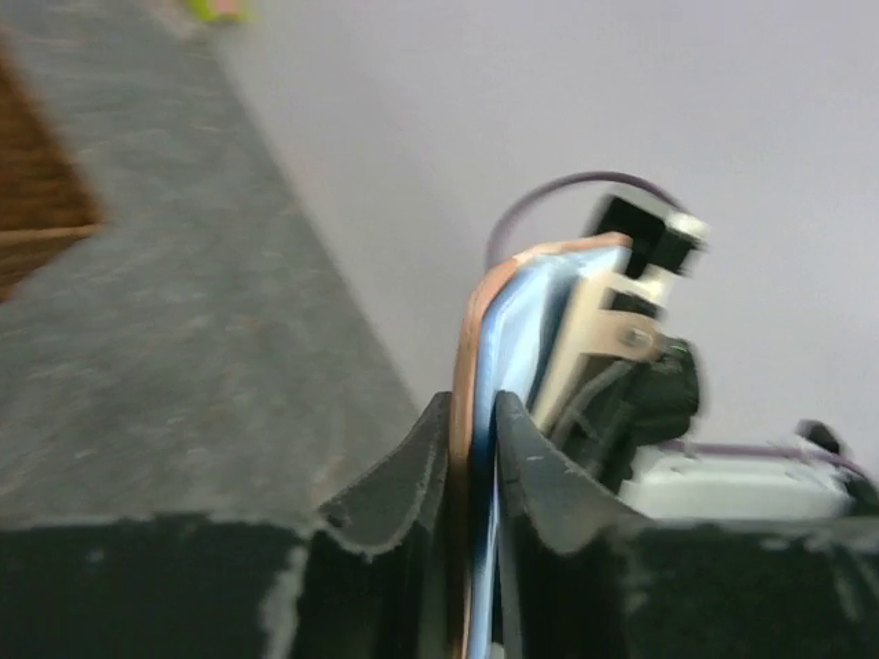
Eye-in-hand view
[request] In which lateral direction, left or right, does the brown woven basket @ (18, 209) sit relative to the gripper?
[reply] Left.
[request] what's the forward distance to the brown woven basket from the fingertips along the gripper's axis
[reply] 6.8in.
